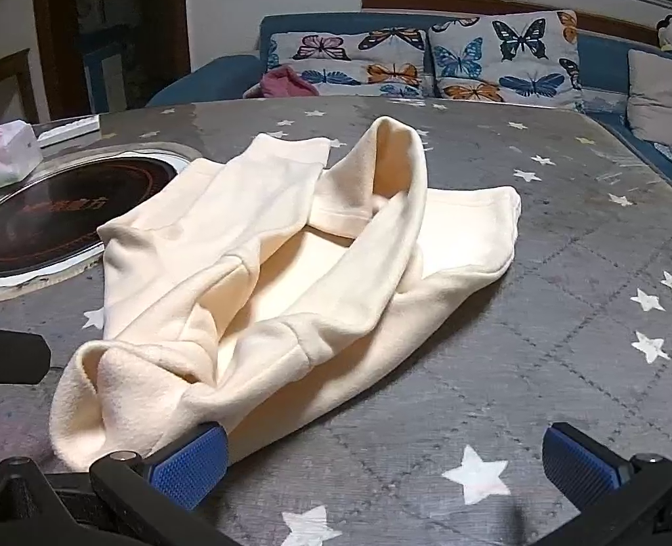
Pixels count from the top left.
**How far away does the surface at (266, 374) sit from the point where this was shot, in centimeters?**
15 centimeters

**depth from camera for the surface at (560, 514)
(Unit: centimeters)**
15 centimeters

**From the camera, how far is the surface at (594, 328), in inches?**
9 inches

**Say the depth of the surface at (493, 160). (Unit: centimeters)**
45 centimeters

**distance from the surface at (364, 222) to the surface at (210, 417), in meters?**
0.18 meters

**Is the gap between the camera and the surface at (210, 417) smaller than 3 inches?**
no

